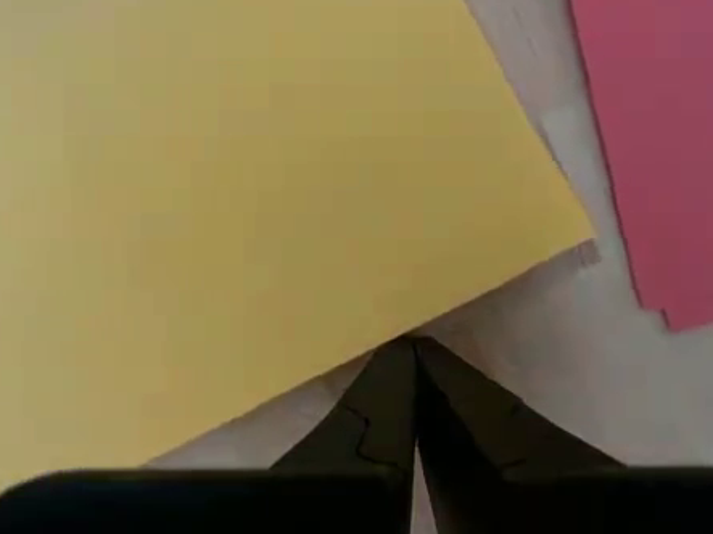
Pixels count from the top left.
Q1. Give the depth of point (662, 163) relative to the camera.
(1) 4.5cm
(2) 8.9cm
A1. (2)

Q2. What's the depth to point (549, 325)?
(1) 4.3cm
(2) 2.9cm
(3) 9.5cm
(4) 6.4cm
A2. (3)

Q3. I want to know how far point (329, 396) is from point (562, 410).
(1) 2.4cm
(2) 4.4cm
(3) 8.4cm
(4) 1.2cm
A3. (2)

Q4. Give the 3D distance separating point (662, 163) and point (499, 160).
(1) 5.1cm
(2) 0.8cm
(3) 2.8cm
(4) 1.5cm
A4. (3)

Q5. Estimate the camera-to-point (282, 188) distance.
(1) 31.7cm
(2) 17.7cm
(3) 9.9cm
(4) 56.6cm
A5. (3)

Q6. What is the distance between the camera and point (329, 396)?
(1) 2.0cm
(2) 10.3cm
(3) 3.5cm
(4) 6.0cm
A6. (2)

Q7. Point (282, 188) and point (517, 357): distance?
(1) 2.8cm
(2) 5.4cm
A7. (2)

